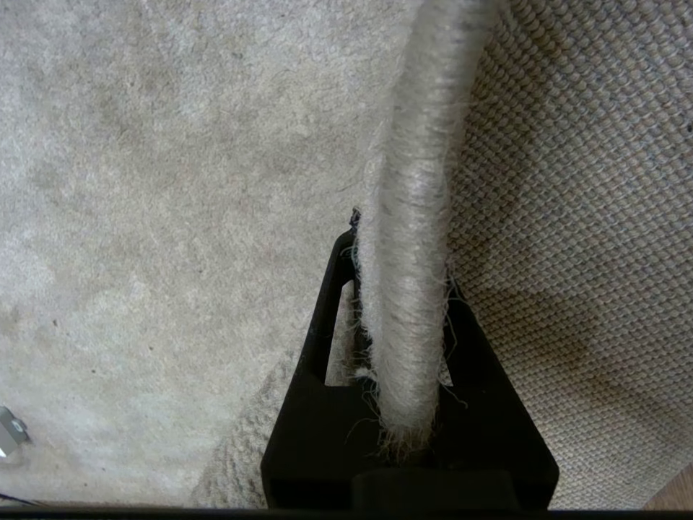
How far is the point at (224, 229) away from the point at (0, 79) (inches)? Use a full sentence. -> The distance from the point at (224, 229) to the point at (0, 79) is 6.4 inches.
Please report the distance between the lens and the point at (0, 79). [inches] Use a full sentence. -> From the viewpoint of this photo, the point at (0, 79) is 11.2 inches away.
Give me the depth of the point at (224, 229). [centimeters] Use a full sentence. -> The range from the camera to the point at (224, 229) is 29.5 centimeters.
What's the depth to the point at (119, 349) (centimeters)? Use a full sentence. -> Relative to the camera, the point at (119, 349) sits at a depth of 39.9 centimeters.
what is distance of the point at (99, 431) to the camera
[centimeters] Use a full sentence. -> Along the camera's viewing axis, the point at (99, 431) is 49.2 centimeters out.
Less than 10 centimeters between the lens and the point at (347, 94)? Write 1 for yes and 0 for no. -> 0
